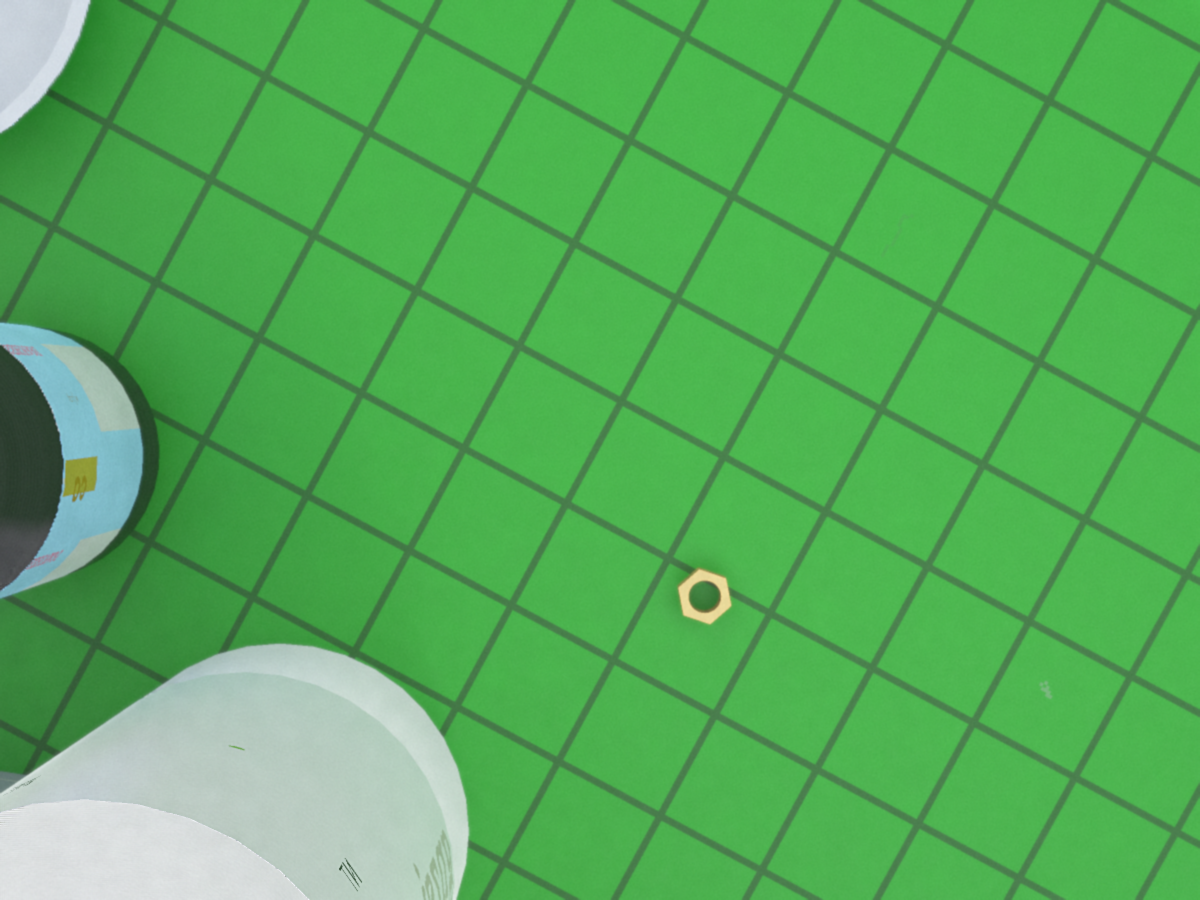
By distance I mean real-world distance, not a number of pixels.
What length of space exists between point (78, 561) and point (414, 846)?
0.094m

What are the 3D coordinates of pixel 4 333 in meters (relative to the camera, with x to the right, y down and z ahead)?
(-0.102, -0.020, 0.336)

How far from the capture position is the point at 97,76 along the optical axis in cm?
39.2

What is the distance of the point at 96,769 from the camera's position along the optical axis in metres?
0.266

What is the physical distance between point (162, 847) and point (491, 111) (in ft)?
0.657

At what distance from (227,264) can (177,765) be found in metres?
0.148

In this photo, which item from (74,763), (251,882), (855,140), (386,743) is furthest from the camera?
(855,140)

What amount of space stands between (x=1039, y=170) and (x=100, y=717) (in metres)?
0.219

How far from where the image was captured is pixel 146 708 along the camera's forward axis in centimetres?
32.5

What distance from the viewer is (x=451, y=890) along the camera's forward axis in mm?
349

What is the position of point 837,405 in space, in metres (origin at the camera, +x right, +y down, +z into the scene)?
(0.048, -0.009, 0.394)

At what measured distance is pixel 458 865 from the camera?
0.368 m

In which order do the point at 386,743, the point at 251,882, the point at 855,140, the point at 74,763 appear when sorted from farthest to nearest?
the point at 855,140, the point at 386,743, the point at 74,763, the point at 251,882

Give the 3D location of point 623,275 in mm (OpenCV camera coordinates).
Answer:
(5, -35, 393)

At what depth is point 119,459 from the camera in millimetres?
361

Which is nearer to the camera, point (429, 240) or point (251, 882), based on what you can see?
point (251, 882)

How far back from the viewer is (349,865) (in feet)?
0.890

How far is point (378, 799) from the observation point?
1.021 ft

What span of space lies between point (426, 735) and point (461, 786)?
0.019 metres

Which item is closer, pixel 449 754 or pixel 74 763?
pixel 74 763

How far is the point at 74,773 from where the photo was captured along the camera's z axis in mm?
264

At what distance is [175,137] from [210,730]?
144 millimetres
